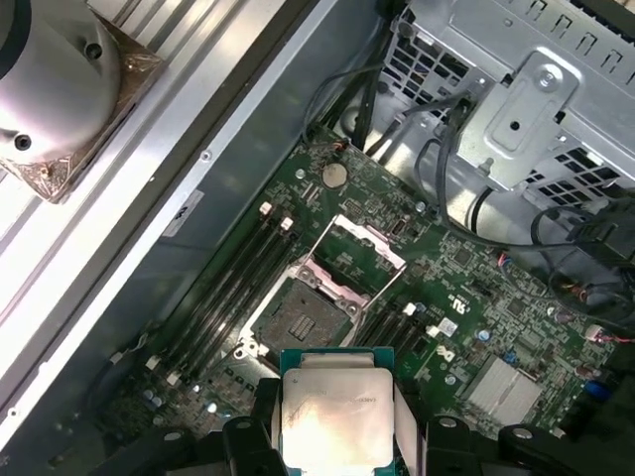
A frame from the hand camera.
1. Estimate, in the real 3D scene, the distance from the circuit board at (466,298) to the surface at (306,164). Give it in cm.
17.0
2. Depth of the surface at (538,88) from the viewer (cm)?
24.1
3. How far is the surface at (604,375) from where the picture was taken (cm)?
30.5
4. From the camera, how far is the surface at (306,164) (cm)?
32.3
